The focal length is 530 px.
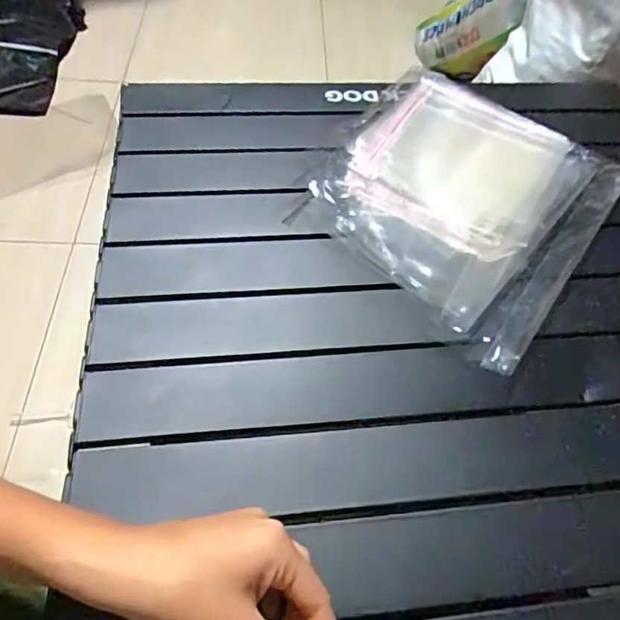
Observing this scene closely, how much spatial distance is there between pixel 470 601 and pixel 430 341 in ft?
0.579

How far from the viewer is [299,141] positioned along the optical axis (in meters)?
0.539

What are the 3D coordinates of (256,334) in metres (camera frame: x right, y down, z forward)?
(-0.042, 0.018, 0.417)

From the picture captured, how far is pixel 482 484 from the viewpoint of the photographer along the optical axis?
1.225 ft

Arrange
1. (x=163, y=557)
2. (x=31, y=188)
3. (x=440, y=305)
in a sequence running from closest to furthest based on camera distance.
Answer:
1. (x=163, y=557)
2. (x=440, y=305)
3. (x=31, y=188)

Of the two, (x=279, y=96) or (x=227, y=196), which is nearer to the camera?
(x=227, y=196)

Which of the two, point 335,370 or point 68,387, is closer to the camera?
point 335,370

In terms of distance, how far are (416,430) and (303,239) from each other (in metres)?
0.192

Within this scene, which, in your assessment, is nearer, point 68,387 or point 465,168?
point 465,168

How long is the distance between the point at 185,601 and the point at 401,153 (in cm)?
41.9

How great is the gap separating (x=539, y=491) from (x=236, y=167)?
379 mm

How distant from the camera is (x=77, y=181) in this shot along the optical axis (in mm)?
1086

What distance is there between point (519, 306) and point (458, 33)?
0.976 metres

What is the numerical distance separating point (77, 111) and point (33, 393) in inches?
26.52

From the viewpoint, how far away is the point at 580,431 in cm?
40.3

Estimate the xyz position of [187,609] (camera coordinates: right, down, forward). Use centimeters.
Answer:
(-5.6, 13.7, 25.8)

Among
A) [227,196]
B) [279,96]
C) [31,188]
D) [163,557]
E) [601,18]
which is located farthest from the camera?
[31,188]

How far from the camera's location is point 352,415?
0.395m

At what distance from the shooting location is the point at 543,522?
14.24 inches

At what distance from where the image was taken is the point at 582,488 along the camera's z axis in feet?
1.234

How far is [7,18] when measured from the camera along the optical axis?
1267 mm

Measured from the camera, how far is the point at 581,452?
0.393 meters

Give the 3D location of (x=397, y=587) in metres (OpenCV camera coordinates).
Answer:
(0.053, 0.167, 0.337)
